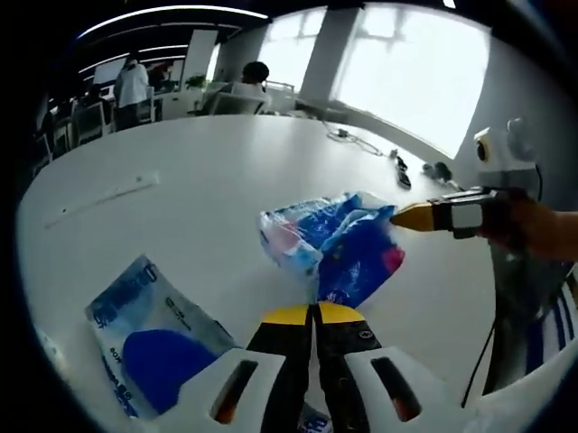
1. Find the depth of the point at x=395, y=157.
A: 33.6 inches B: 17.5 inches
A: 33.6 inches
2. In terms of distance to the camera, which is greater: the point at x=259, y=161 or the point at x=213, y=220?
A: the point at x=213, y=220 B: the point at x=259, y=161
B: the point at x=259, y=161
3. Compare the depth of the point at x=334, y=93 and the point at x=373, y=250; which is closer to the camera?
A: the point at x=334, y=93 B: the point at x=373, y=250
B: the point at x=373, y=250
